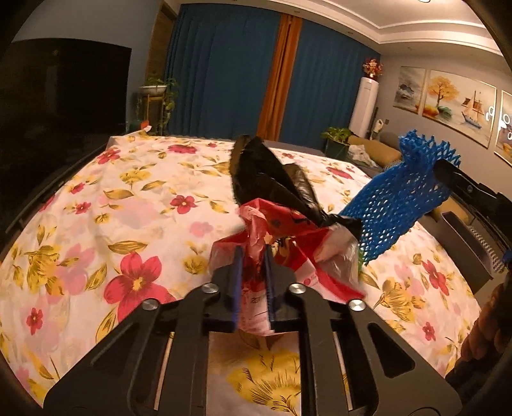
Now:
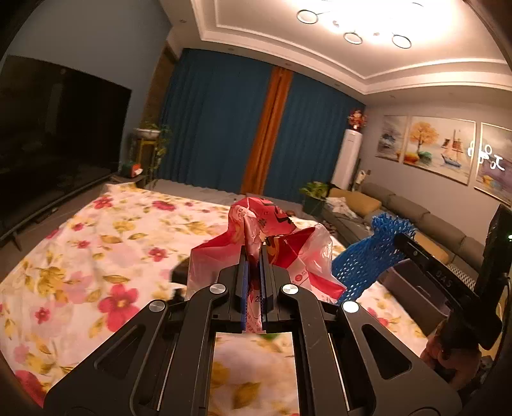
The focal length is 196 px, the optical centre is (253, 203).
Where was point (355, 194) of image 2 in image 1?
[373, 142]
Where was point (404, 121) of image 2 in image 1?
[422, 74]
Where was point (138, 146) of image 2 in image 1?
[144, 104]
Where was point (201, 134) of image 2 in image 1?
[210, 85]
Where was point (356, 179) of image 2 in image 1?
[373, 128]
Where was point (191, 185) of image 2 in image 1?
[204, 137]
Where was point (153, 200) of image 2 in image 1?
[169, 145]
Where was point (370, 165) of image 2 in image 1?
[387, 115]
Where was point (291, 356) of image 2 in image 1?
hidden
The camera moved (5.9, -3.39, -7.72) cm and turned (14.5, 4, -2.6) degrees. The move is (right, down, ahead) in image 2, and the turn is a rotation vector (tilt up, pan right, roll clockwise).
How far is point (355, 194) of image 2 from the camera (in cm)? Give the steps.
Same point in image 1: (373, 142)
Lens distortion: too large to triangulate
Estimated depth: about 266.3 cm
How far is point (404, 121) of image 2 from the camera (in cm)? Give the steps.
Same point in image 1: (422, 74)
Lens distortion: too large to triangulate
Estimated depth: about 207.2 cm
